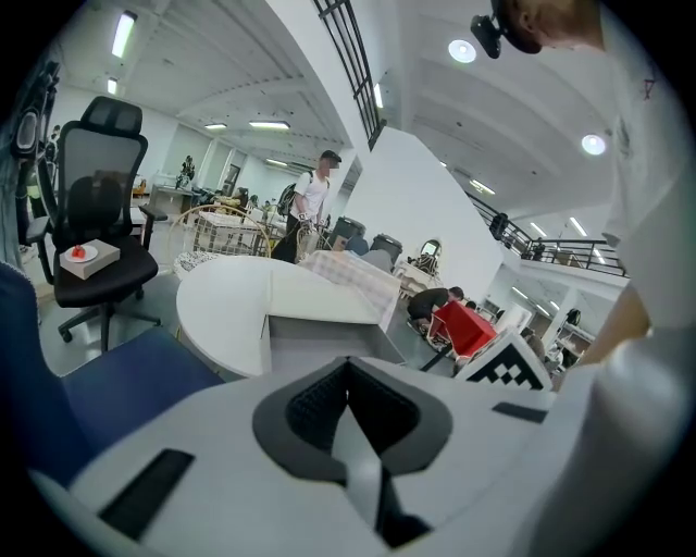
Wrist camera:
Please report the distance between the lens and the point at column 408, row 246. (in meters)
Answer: About 3.50 m
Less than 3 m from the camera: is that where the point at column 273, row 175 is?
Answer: No
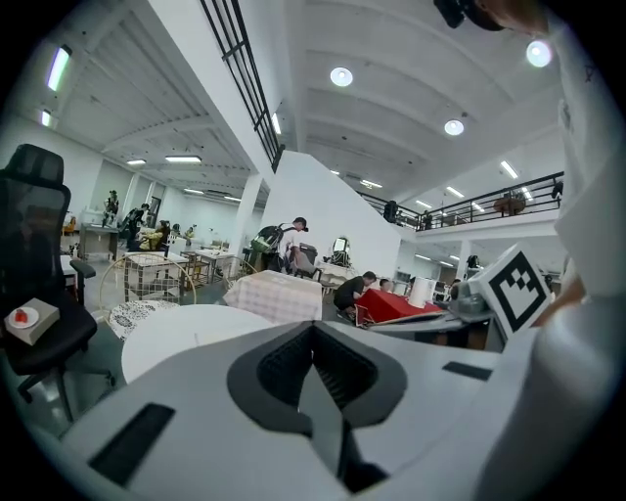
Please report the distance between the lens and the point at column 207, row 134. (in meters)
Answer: About 1.96 m
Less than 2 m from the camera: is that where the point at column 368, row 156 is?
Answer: No
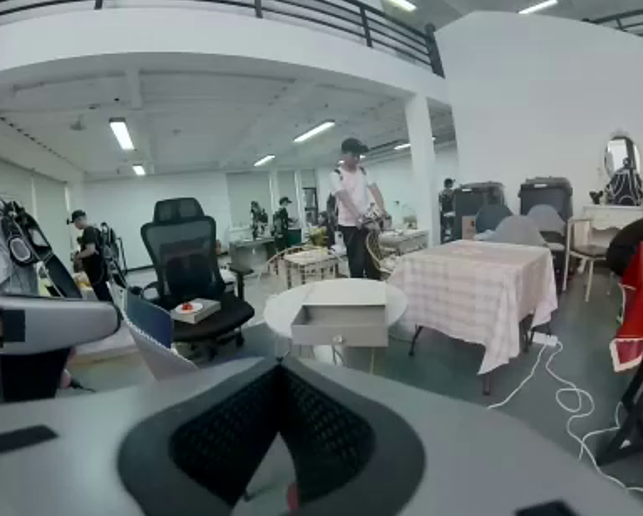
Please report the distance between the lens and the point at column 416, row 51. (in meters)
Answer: About 3.17 m
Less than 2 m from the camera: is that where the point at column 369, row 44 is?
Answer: No
